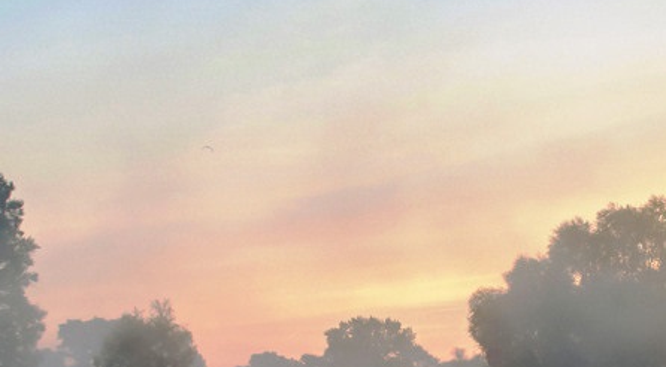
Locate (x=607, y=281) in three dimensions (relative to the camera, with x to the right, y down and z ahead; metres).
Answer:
(13.89, 4.97, 53.08)

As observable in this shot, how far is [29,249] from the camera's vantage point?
197 feet

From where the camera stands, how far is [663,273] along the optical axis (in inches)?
2081

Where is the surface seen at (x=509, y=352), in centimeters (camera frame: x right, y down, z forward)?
(901, 864, 5314)

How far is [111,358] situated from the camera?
57.3m

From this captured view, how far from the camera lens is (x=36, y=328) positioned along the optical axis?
193 feet

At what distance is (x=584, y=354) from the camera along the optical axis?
51.4 meters

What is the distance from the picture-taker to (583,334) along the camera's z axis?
170ft

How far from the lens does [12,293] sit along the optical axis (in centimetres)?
5861

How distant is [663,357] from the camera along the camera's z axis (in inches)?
1948

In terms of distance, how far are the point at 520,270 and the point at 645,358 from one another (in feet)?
26.6

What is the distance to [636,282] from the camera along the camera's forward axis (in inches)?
2071

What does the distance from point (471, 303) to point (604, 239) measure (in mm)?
7895

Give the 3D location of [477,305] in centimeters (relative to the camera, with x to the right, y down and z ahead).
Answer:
(778, 658, 5638)
